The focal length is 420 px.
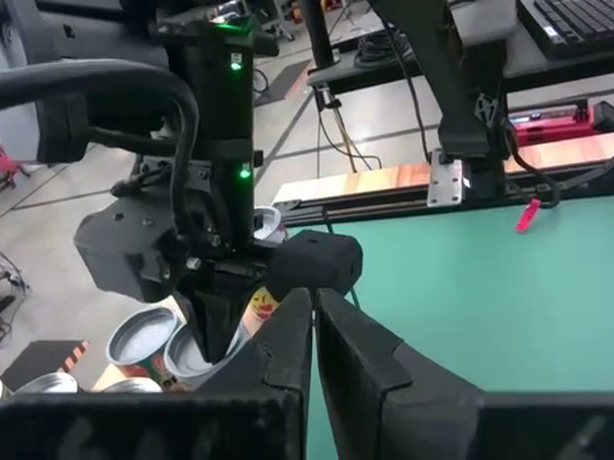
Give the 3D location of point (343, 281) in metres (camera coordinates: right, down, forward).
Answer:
(0.019, 0.027, 0.221)

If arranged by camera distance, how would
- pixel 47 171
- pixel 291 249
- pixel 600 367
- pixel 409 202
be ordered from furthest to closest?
pixel 47 171 → pixel 409 202 → pixel 600 367 → pixel 291 249

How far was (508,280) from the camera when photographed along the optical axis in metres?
0.512

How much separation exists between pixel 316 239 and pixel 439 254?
0.396m

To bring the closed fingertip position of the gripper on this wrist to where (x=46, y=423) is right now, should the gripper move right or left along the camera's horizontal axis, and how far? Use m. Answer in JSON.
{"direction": "left", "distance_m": 0.024}

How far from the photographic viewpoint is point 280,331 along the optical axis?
0.078m

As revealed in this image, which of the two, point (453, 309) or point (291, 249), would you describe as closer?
point (291, 249)

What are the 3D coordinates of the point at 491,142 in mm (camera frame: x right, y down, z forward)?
(242, -116, 565)

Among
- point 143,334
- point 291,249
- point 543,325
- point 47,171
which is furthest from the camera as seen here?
point 47,171

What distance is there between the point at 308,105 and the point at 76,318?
2784 mm

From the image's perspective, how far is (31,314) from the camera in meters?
2.520

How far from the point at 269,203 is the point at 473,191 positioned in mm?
2169

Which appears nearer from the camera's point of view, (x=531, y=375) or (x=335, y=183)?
(x=531, y=375)

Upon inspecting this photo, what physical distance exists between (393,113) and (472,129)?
2896 mm

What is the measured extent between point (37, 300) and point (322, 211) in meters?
2.708

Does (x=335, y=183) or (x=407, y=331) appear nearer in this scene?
(x=407, y=331)

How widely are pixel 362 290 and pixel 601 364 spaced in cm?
26.6

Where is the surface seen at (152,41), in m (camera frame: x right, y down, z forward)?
(-0.070, -0.086, 0.183)

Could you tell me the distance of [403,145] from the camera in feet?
9.303

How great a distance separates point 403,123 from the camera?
3.098 metres

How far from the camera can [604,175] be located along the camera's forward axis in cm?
55.9

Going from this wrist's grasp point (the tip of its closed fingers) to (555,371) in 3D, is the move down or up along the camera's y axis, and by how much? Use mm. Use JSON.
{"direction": "down", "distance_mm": 114}

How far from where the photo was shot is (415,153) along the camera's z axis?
8.856 ft

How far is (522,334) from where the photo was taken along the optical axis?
450 mm

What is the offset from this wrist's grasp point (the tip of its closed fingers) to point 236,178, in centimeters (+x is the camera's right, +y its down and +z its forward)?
(-4.1, -4.9, 12.0)

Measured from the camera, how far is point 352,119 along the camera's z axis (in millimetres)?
3463

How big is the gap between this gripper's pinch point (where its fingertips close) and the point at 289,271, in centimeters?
10.8
